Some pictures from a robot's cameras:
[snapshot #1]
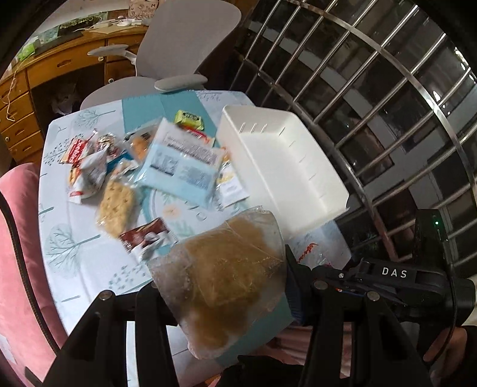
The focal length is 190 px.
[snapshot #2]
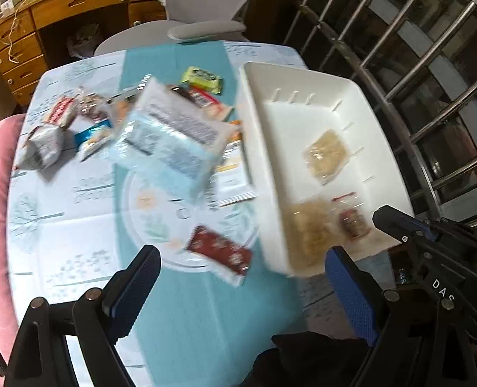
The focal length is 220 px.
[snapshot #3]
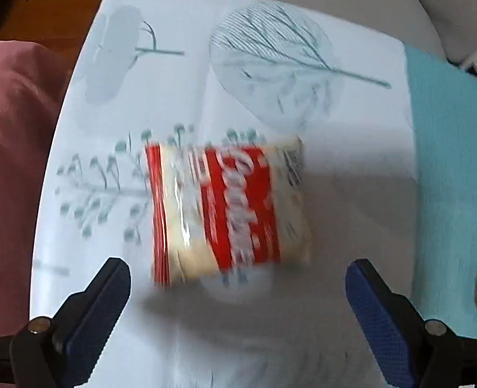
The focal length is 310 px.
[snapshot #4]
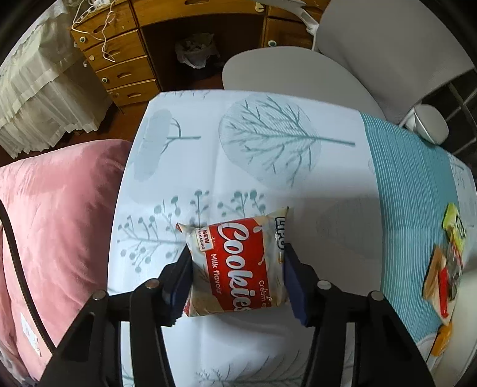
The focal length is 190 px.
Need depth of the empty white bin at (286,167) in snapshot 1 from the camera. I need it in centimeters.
49.9 cm
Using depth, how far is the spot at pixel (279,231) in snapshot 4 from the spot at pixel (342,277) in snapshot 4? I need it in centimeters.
7.0 cm
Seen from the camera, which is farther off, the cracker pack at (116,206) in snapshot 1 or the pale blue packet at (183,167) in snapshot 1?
the pale blue packet
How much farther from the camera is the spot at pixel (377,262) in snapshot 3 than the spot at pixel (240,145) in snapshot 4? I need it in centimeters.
2.3 cm
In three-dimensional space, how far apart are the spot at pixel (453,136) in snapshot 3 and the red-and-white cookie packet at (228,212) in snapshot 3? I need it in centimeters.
19.2 cm
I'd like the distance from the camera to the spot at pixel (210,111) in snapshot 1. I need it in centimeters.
49.9 cm
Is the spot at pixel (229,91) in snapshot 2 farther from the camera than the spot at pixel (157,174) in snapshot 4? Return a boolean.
true
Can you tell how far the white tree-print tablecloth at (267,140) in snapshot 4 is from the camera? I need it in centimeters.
15.2 cm
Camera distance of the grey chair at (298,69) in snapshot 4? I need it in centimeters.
45.9 cm
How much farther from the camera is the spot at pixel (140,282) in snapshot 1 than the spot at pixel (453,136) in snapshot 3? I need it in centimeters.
3.5 cm
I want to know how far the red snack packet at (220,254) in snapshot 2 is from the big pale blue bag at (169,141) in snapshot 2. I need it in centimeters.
16.2 cm
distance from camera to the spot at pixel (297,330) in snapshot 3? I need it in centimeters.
15.8 cm
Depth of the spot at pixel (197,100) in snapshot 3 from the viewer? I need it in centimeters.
16.8 cm
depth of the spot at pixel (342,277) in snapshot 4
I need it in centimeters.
11.8 cm
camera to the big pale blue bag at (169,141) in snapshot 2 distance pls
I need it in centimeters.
27.8 cm
